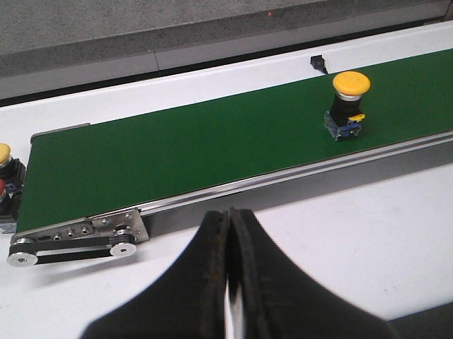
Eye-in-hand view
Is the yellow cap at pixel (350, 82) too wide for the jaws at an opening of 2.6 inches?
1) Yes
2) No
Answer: 2
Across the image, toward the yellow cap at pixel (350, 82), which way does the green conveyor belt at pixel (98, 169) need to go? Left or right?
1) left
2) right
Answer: 2
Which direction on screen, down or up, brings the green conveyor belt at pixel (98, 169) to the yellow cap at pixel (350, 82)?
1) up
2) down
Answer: 1
